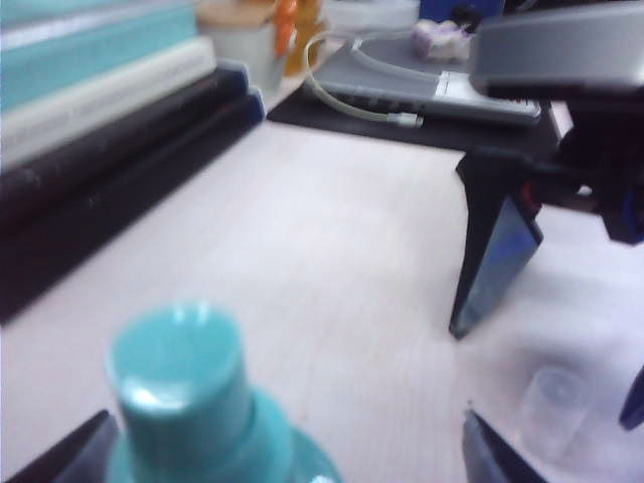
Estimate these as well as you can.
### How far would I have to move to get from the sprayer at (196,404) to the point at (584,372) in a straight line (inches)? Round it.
8 inches.

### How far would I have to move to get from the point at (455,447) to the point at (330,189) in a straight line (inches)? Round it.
8 inches.

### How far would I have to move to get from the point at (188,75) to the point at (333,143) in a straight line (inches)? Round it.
5 inches.

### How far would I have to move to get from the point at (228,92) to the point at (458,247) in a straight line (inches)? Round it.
9 inches.

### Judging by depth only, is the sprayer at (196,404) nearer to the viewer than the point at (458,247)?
Yes.

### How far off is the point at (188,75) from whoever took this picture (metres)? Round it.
0.36 metres.

